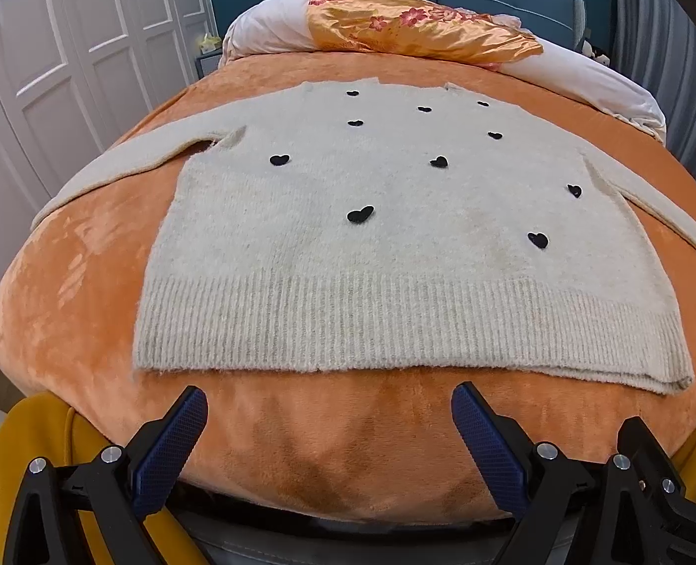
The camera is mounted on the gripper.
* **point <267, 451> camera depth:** 13 centimetres
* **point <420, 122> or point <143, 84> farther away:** point <143, 84>
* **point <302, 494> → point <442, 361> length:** 10 centimetres
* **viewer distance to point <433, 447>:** 13 centimetres
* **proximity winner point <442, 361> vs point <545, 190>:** point <442, 361>
